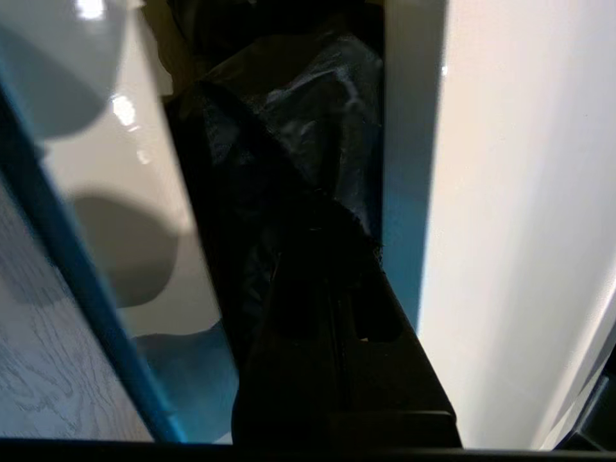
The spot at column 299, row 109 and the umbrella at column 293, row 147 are 1.0 cm apart.
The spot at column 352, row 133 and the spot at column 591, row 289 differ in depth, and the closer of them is the spot at column 352, row 133.
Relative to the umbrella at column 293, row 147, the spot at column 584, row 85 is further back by 2.9 cm.
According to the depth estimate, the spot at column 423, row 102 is 10.5 cm from the camera.
